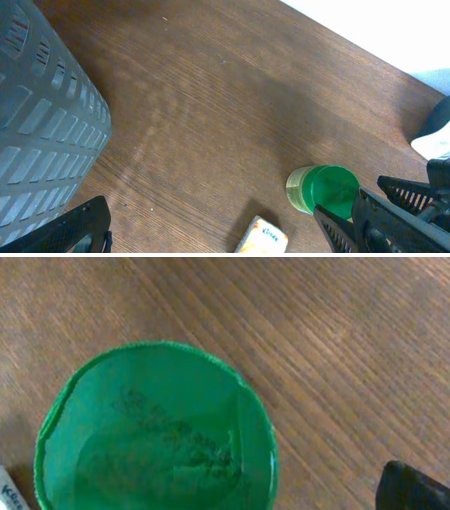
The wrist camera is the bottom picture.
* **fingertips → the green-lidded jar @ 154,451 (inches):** 0.6
